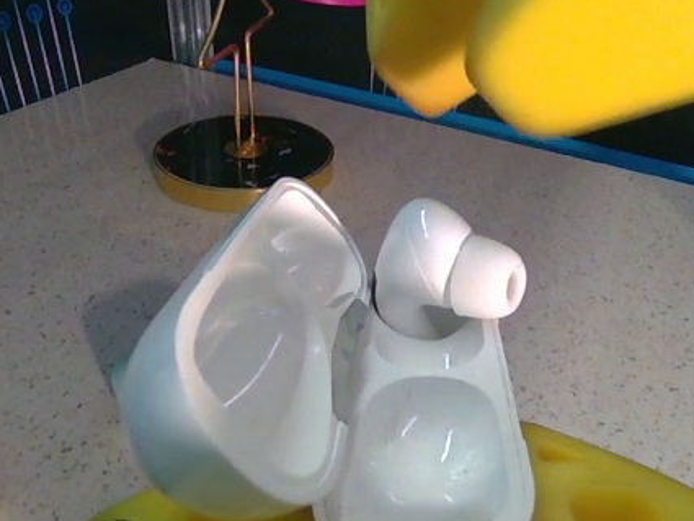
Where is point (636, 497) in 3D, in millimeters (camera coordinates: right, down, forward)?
(33, 27, 71)

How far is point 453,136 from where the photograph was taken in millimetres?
658

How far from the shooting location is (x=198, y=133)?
59.1 centimetres

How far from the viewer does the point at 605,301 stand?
0.44 meters

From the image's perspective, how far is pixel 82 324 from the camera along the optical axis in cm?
40.8

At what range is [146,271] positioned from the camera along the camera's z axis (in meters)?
0.45

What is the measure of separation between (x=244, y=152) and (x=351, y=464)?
516 mm

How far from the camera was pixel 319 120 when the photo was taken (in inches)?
26.71

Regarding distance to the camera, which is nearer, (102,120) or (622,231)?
(622,231)

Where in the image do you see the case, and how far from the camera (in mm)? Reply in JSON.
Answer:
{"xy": [425, 489], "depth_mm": 64}

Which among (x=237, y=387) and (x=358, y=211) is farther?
(x=358, y=211)

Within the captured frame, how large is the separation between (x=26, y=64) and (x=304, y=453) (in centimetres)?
71.5

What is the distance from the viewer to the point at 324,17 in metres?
0.76

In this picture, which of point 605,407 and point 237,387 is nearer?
point 237,387

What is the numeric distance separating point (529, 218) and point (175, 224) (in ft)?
0.94

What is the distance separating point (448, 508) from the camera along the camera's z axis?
0.06 metres

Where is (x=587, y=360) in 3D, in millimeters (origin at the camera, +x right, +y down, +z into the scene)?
(150, 62, 387)
